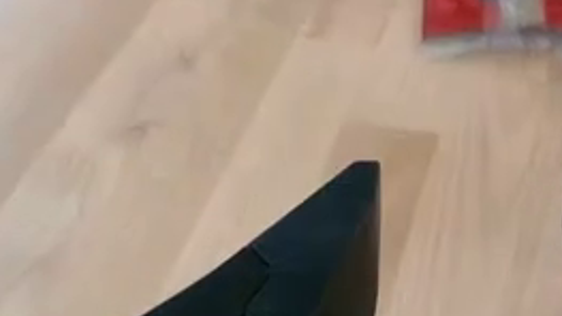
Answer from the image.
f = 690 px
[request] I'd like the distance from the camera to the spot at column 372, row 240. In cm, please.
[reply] 9.6 cm or so.
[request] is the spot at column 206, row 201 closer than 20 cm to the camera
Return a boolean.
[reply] false
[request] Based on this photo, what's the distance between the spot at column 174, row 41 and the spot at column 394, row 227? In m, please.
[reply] Around 0.175 m.
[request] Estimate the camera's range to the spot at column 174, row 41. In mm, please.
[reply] Looks like 402 mm.
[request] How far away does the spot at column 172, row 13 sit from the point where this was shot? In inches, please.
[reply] Around 16.4 in.
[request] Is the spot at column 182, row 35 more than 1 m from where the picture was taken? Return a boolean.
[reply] false
